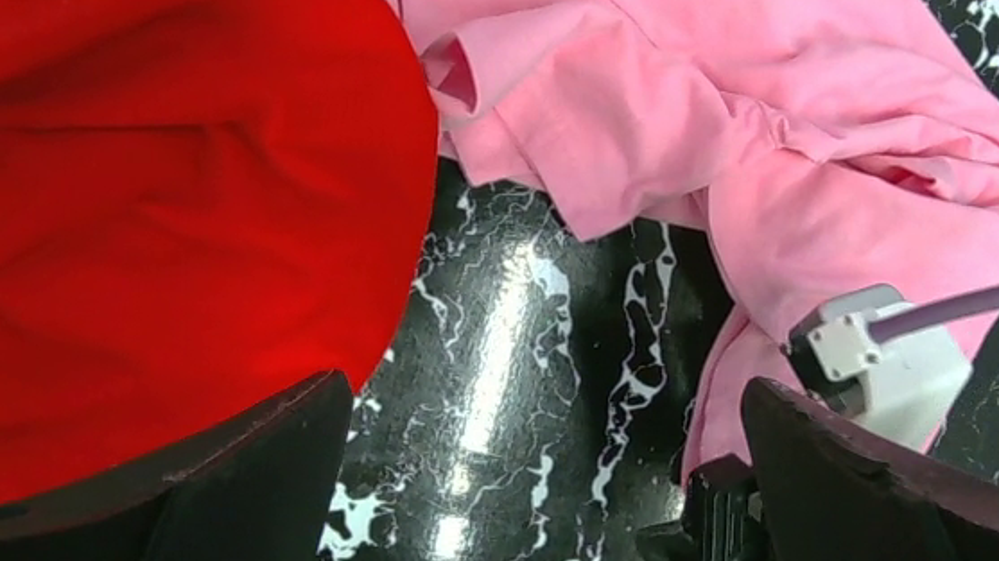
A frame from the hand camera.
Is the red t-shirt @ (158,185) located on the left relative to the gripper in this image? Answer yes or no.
Yes
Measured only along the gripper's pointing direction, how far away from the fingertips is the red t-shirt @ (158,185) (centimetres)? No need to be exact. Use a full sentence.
The forward offset of the red t-shirt @ (158,185) from the gripper's fingertips along the gripper's pointing direction is 7 centimetres.
